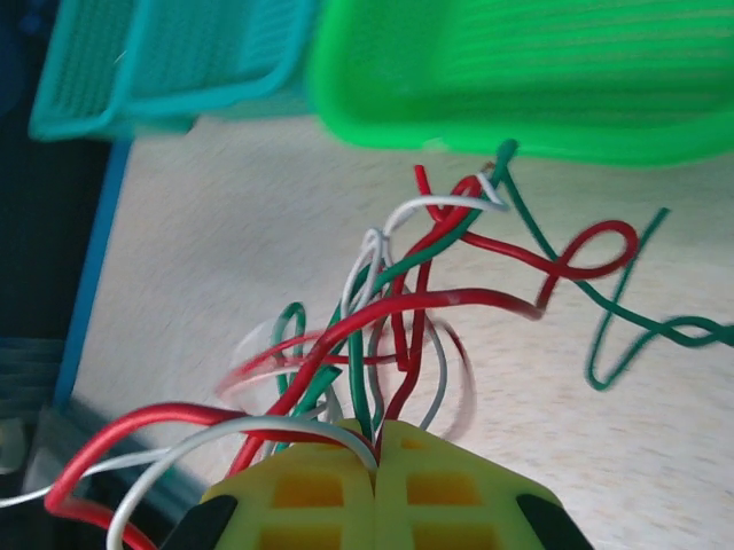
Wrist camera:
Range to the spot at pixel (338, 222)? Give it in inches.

The spot at pixel (338, 222) sits about 15.2 in away.

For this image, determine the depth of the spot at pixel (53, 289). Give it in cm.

Approximately 67.2 cm.

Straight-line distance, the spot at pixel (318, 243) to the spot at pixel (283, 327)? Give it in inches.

Straight line: 3.1 in.

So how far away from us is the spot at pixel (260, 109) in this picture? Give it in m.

Depth: 0.410 m.

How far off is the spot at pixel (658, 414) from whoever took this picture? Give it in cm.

I'd say 23.2 cm.

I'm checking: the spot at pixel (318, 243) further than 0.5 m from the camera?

nope

